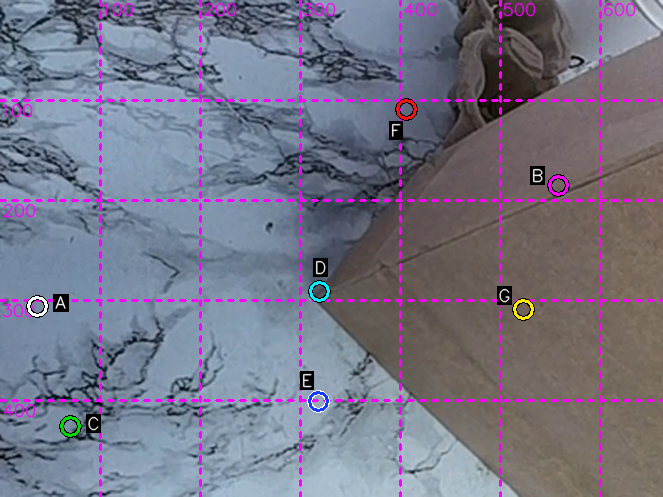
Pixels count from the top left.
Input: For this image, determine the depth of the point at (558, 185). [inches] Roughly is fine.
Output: 6
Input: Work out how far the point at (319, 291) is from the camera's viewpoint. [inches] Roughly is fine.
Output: 10
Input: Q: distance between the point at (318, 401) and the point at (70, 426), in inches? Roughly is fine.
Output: 4
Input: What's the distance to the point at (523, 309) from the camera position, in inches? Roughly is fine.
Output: 7
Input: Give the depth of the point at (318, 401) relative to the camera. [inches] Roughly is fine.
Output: 10
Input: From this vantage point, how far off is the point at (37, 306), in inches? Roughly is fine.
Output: 8
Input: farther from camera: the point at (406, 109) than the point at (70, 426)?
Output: Yes
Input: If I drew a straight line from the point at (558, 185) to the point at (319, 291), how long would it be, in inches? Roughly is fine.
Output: 6
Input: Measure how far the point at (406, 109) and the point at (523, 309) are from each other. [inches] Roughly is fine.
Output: 8
